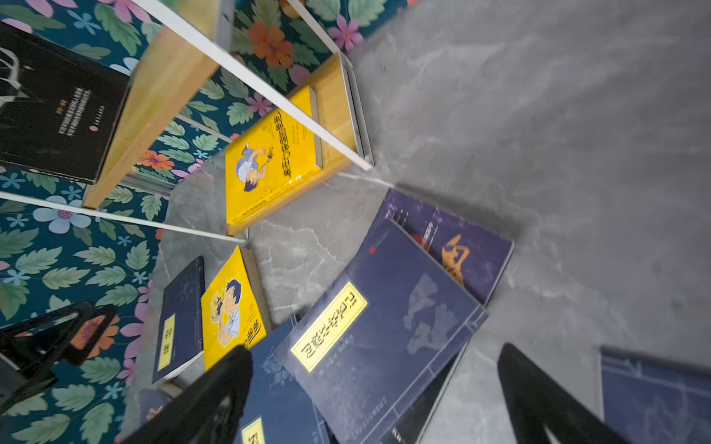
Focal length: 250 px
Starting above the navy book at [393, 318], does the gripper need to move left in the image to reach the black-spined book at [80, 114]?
Yes.

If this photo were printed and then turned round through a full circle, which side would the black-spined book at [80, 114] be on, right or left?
Left.

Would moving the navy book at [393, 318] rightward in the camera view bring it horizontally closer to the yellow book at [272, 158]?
No.

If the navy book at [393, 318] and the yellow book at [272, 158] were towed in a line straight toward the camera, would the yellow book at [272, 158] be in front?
No.

